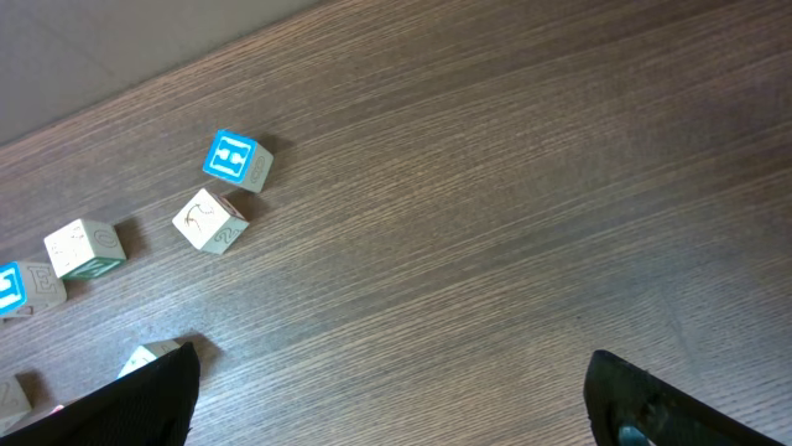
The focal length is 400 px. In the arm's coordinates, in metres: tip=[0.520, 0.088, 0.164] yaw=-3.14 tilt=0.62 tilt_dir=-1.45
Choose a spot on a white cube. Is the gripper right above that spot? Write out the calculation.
White cube: pixel (210, 222)
Spot straight below the gripper: (413, 323)
Gap right in the image ≈ -0.131 m
Gap up in the image ≈ 0.063 m
Image right, in the arm's axes = (cos(yaw), sin(yaw)) = (cos(-3.14), sin(-3.14)) = (-1.000, -0.002)
Image up, in the arm's axes = (-sin(yaw), cos(yaw)) = (0.002, -1.000)
Move = gap right × image right + gap up × image up = -0.131 × (-1.000, -0.002) + 0.063 × (0.002, -1.000) = (0.131, -0.063) m
New position = tip + move = (0.520, 0.088) + (0.131, -0.063) = (0.651, 0.025) m
Length of the move = √(0.131² + (-0.063)²) = 0.145 m
Lined up (within 0.02 m)? 0.145 ≥ 0.02, so no
